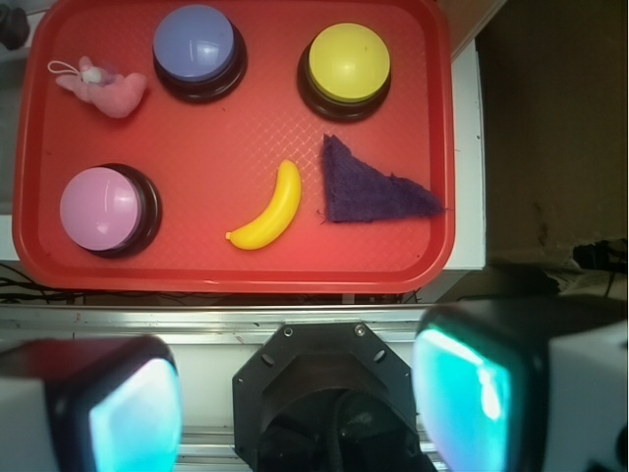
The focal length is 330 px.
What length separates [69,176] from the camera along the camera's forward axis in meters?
0.289

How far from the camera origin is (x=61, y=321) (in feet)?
0.924

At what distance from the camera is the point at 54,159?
0.949 ft

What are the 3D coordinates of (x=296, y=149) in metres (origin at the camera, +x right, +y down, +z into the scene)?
(-0.002, -0.082, 0.291)

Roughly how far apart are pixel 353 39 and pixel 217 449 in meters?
0.370

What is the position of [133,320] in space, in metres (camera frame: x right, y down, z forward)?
(-0.146, 0.070, 0.279)

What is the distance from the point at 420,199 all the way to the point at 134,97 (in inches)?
10.52

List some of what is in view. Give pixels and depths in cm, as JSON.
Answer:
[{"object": "plush", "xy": [104, 88], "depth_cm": 27.3}]

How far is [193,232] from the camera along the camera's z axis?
0.936 ft

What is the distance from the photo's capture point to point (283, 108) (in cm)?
29.3

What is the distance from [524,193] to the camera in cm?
30.0

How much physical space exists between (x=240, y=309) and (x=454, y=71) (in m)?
0.300

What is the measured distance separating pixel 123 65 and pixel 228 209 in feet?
0.573

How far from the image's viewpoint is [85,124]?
11.46 inches

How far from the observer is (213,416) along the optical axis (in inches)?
11.00
